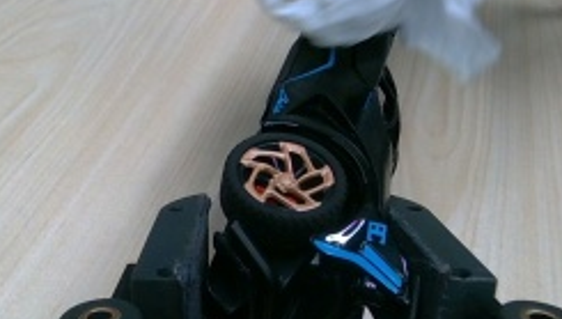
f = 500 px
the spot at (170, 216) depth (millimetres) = 91
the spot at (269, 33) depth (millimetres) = 245
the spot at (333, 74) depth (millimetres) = 116
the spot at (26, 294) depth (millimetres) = 133
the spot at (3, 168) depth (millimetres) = 164
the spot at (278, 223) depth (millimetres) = 82
